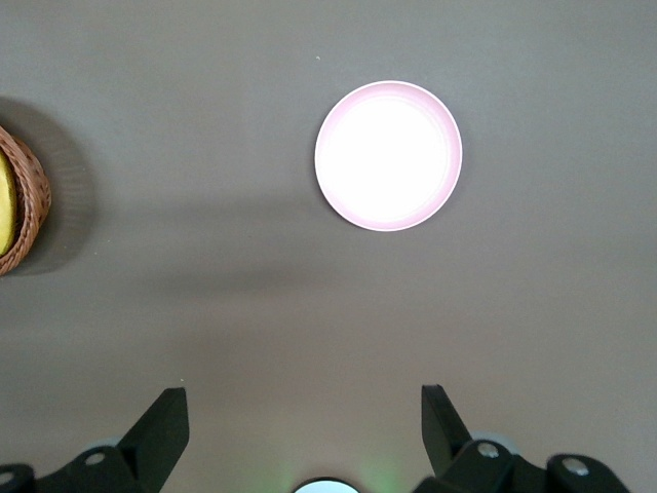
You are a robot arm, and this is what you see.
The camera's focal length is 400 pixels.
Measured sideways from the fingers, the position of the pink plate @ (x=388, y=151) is 9.3 cm to the right.
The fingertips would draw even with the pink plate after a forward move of 39.8 cm.
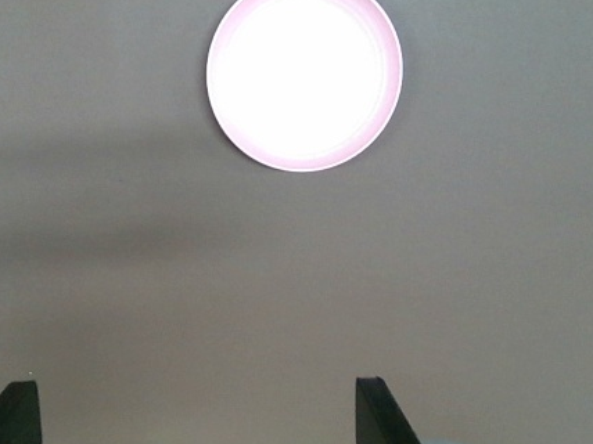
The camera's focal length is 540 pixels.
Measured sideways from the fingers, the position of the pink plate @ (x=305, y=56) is 8.8 cm to the right.
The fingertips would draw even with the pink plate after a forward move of 40.4 cm.
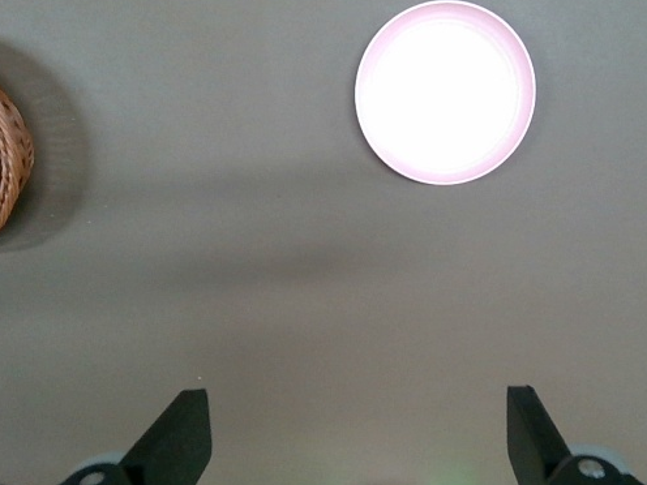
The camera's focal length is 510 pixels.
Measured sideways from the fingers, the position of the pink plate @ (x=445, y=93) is 7.5 cm to the right.
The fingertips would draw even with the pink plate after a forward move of 41.9 cm.
